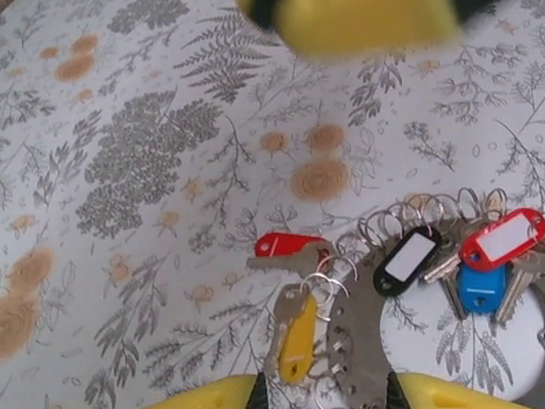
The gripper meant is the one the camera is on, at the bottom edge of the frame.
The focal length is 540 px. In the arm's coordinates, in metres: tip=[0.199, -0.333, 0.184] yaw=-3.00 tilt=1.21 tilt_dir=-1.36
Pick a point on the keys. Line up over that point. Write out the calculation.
Keys: pixel (503, 240)
Where the gripper would land: below the image
Gap right in the image ~ 0.069 m
Gap up in the image ~ 0.143 m
Image right, in the arm's axes = (cos(yaw), sin(yaw)) = (cos(-3.00), sin(-3.00)) = (-0.990, -0.141)
Image up, in the arm's axes = (-sin(yaw), cos(yaw)) = (0.141, -0.990)
Move = gap right * image right + gap up * image up = 0.069 * (-0.990, -0.141) + 0.143 * (0.141, -0.990) = (-0.048, -0.151) m
Goal = tip + move = (0.199, -0.333) + (-0.048, -0.151) = (0.151, -0.484) m
Length of the move = sqrt((-0.048)**2 + (-0.151)**2) = 0.158 m
Lined up to begin with (within 0.02 m)? 0.158 >= 0.02, so no
